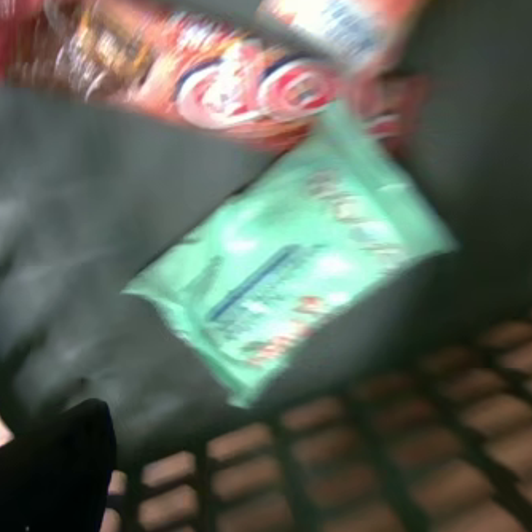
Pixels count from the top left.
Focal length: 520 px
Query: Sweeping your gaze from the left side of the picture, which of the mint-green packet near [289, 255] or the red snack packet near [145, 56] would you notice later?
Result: The mint-green packet
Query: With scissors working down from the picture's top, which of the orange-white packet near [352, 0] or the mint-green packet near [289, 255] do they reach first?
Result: The orange-white packet
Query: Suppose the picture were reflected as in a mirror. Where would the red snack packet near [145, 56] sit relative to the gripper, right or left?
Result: Right
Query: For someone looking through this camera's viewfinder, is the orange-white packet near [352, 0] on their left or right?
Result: Right
